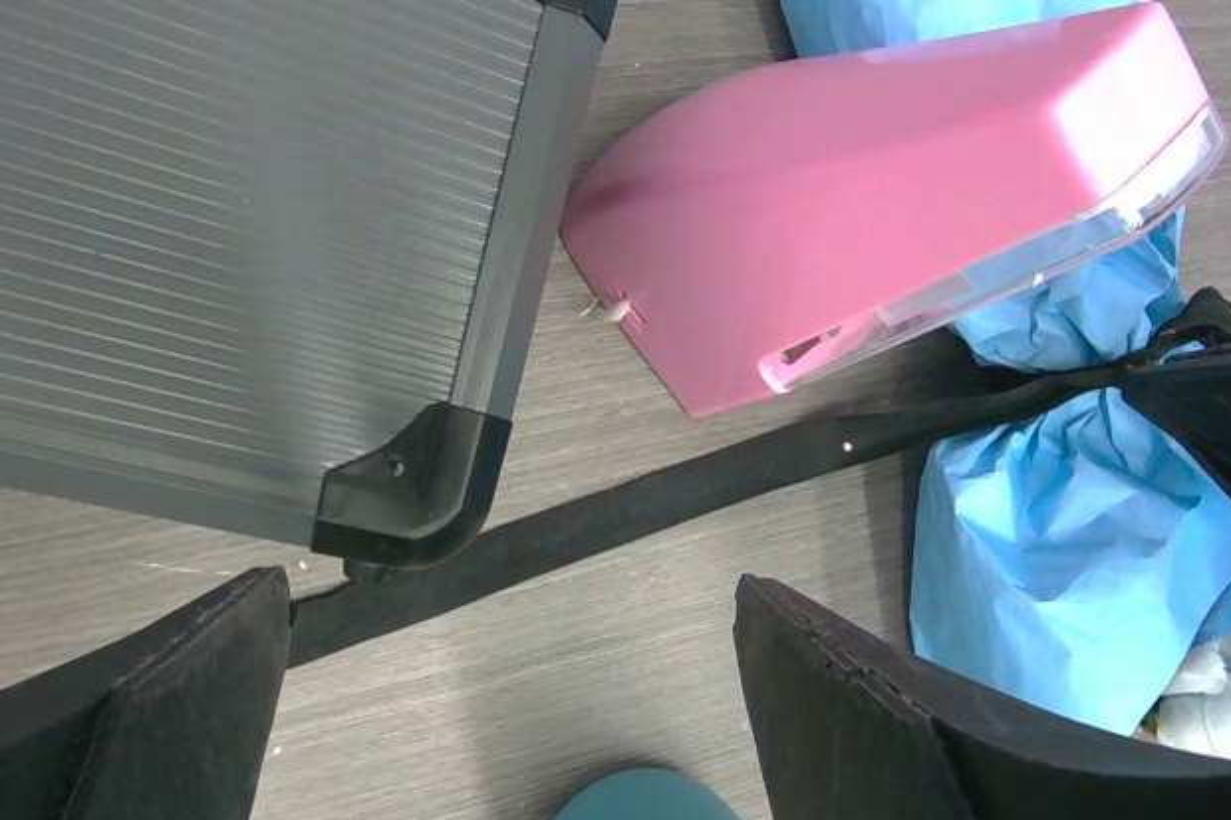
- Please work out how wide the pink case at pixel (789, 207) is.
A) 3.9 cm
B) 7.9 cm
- B) 7.9 cm
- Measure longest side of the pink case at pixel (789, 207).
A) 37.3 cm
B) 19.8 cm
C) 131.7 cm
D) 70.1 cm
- B) 19.8 cm
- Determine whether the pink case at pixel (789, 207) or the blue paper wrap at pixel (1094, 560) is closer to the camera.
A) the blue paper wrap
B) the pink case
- B) the pink case
